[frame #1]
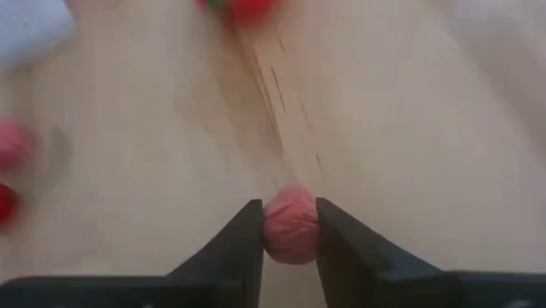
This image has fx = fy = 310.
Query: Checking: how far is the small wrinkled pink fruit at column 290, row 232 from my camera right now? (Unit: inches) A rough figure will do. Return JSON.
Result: {"result_in": 4}
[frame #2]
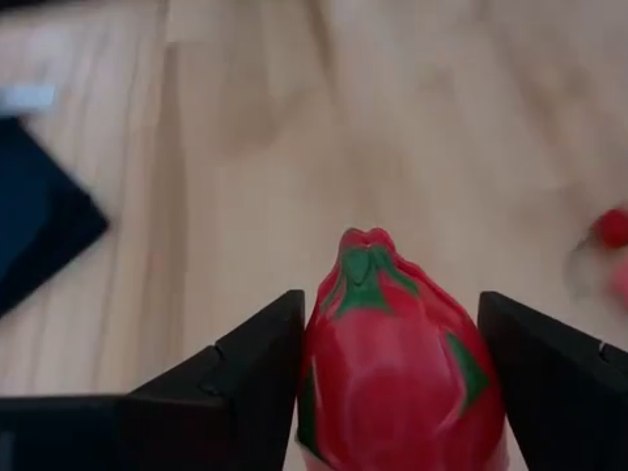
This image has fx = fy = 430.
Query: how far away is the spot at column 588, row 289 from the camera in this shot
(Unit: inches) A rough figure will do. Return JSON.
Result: {"result_in": 9}
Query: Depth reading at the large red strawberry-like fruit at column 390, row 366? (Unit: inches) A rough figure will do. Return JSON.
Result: {"result_in": 3}
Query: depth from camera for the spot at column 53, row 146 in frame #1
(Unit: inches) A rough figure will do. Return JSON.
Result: {"result_in": 6}
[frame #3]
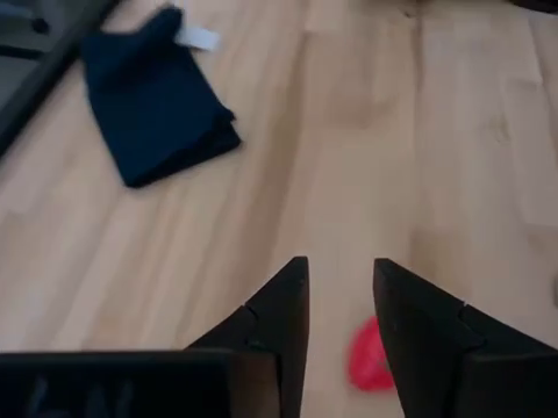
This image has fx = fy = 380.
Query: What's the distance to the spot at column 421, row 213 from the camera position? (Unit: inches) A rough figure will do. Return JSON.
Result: {"result_in": 13}
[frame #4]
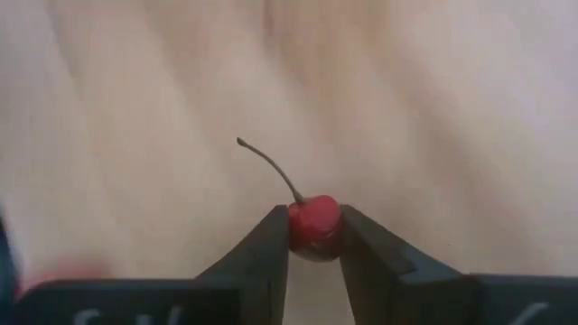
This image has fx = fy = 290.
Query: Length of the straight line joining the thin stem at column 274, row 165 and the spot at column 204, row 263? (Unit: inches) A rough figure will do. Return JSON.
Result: {"result_in": 2}
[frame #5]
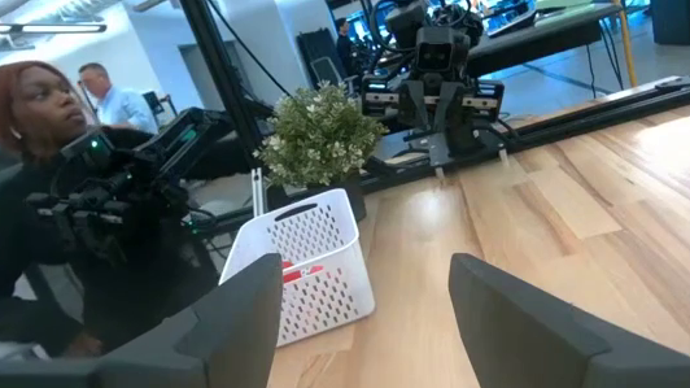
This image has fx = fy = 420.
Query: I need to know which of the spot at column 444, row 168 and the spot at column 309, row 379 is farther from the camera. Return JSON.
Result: {"result": "spot at column 444, row 168"}
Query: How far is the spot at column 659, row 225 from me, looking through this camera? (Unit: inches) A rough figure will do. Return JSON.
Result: {"result_in": 16}
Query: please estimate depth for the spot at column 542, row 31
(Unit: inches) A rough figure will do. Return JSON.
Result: {"result_in": 40}
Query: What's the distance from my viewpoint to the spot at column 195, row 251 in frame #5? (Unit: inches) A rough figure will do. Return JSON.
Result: {"result_in": 33}
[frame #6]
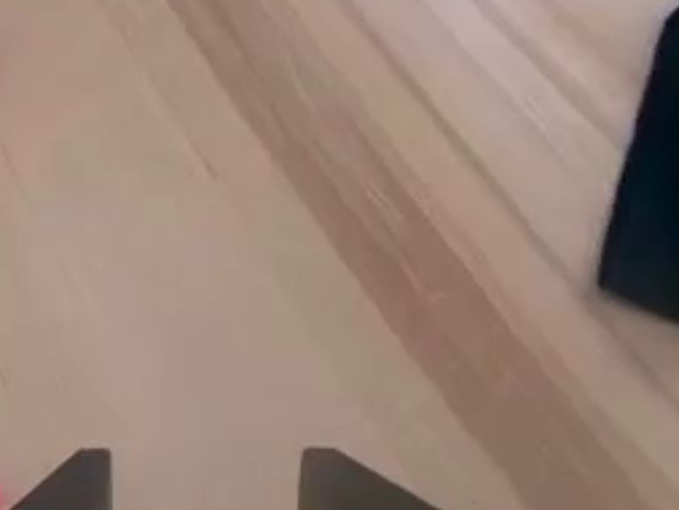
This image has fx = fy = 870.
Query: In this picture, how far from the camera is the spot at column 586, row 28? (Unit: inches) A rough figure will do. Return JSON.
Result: {"result_in": 12}
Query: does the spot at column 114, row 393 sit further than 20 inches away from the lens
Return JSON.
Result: {"result": false}
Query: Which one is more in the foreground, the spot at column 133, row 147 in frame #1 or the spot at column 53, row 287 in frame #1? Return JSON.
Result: {"result": "spot at column 53, row 287 in frame #1"}
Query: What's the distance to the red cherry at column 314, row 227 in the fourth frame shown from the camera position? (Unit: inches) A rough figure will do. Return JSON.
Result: {"result_in": 4}
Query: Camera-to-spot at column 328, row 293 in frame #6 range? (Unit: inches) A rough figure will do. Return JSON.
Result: {"result_in": 9}
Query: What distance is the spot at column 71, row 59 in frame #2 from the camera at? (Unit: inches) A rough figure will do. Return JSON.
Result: {"result_in": 17}
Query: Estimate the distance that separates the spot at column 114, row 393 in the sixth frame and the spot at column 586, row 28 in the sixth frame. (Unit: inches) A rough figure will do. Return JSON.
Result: {"result_in": 7}
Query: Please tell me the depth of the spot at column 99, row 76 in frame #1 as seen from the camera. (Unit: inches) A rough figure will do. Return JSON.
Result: {"result_in": 7}
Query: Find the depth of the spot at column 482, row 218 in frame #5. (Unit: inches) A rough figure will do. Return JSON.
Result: {"result_in": 21}
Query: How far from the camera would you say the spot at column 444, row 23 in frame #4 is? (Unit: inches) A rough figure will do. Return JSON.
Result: {"result_in": 5}
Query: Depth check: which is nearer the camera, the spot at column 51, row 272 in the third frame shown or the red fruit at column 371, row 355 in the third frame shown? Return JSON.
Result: {"result": "red fruit at column 371, row 355 in the third frame shown"}
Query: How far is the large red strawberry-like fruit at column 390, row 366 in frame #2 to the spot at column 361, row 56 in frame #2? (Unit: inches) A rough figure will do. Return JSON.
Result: {"result_in": 13}
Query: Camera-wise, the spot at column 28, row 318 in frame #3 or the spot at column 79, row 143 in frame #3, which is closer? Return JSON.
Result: {"result": "spot at column 28, row 318 in frame #3"}
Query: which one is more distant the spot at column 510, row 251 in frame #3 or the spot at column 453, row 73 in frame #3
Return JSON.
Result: {"result": "spot at column 453, row 73 in frame #3"}
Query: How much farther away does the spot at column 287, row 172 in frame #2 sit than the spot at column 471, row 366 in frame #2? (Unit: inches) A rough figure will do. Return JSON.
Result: {"result_in": 9}
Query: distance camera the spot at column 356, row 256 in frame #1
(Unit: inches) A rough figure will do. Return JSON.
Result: {"result_in": 3}
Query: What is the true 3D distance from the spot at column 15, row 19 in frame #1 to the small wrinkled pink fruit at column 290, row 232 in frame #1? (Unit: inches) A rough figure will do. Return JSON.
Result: {"result_in": 7}
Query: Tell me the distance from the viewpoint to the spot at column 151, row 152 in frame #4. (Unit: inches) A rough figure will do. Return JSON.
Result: {"result_in": 5}
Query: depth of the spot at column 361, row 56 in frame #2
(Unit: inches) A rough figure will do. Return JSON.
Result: {"result_in": 14}
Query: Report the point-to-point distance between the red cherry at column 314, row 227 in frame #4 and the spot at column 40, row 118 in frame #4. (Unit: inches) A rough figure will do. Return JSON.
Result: {"result_in": 6}
